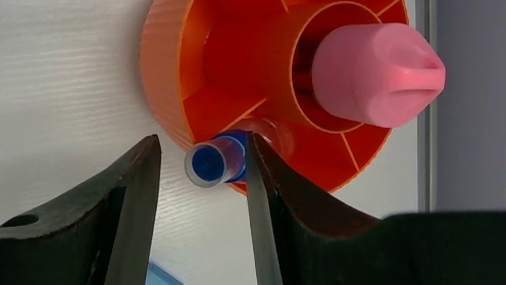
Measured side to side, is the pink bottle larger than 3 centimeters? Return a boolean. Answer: true
